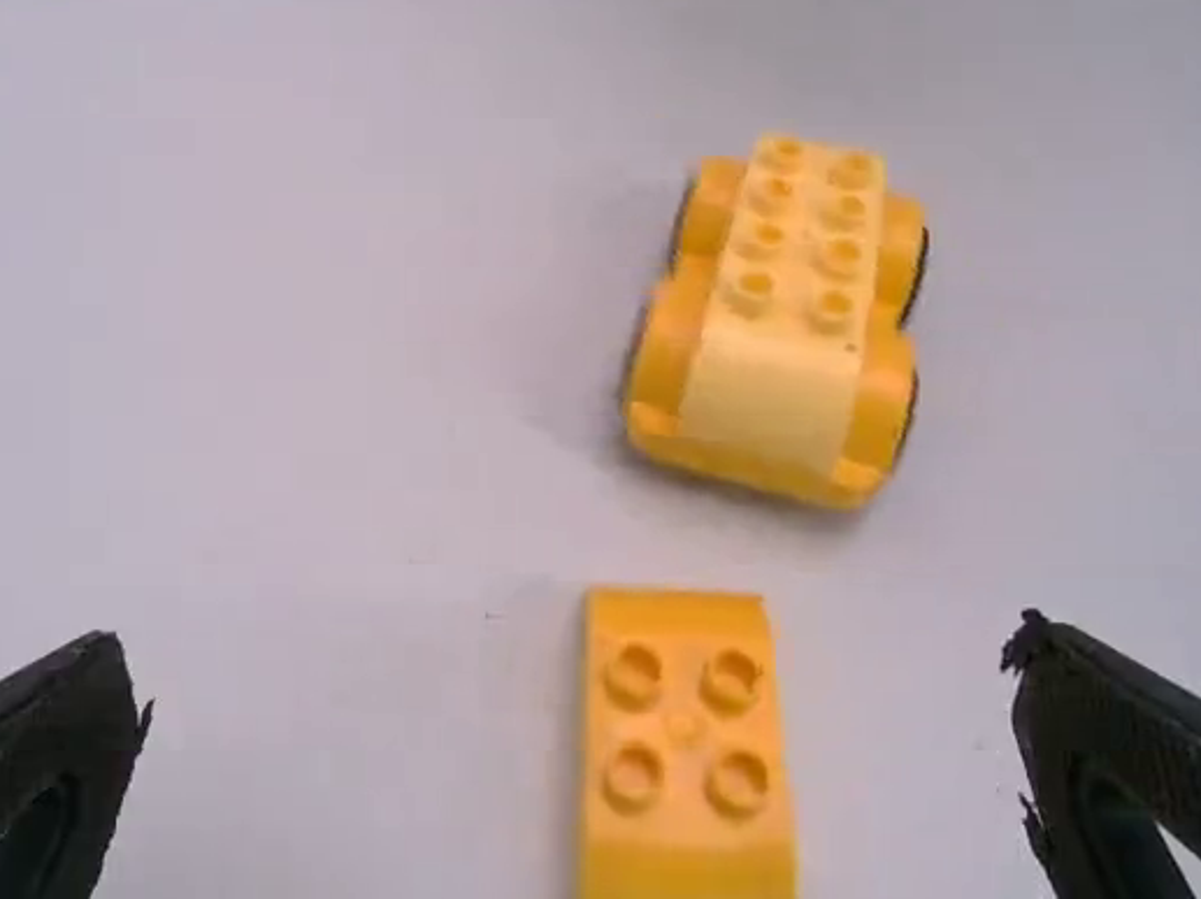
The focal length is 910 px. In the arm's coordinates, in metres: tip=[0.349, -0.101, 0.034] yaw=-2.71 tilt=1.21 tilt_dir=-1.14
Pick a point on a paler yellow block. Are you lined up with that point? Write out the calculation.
Paler yellow block: at (688, 818)
Spot straight below the gripper: (581, 831)
Offset right in the image ≈ 0.016 m
Offset up in the image ≈ 0.001 m
Image right, in the arm's axes = (cos(yaw), sin(yaw)) = (cos(-2.71), sin(-2.71)) = (-0.908, -0.418)
Image up, in the arm's axes = (-sin(yaw), cos(yaw)) = (0.418, -0.908)
Move = offset right × image right + offset up × image up = 0.016 × (-0.908, -0.418) + 0.001 × (0.418, -0.908) = (-0.014, -0.008) m
Target = tip + move = (0.349, -0.101) + (-0.014, -0.008) = (0.335, -0.109) m
Distance to move = √((-0.014)² + (-0.008)²) = 0.016 m
Lined up (within 0.02 m)? 0.016 < 0.02, so yes
